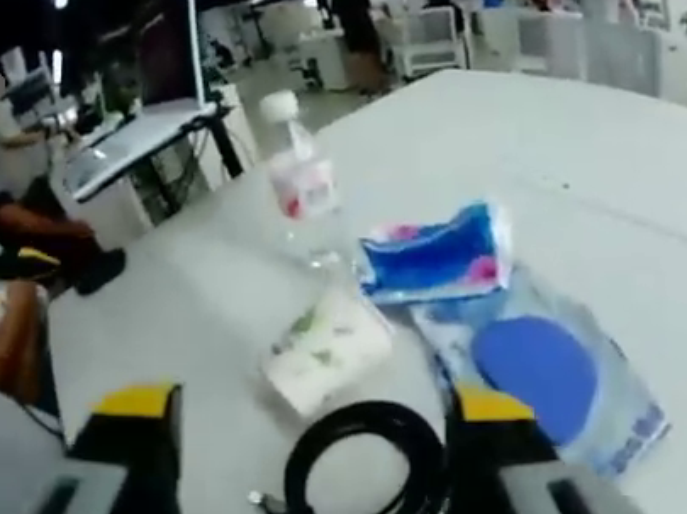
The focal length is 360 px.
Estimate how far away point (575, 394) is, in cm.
16.5
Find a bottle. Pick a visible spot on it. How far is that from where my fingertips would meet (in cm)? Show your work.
Where the fingertips would meet: at (337, 378), depth: about 12.8 cm
Bottle: at (301, 173), depth: about 30.8 cm
Forward = object depth - fingertip depth = 30.8 - 12.8 = 18.0 cm
Right of the fingertips: about -1.7 cm
Down from the fingertips: about -10.8 cm
Straight-line distance = sqrt(forward^2 + right^2 + down^2) = sqrt(18.0^2 + (-1.7)^2 + (-10.8)^2) = 21.1 cm
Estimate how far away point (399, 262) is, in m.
0.30
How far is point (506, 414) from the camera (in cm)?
8.1
